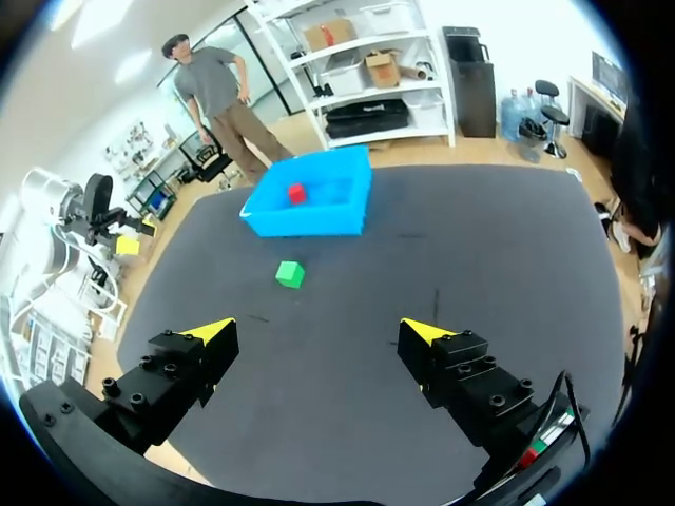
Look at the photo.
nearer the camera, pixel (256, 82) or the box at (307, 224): the box at (307, 224)
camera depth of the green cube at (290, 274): 33 cm
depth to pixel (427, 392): 7 cm
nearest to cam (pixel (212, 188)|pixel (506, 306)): pixel (506, 306)
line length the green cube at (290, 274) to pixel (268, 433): 24 cm
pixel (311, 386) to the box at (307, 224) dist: 25 cm
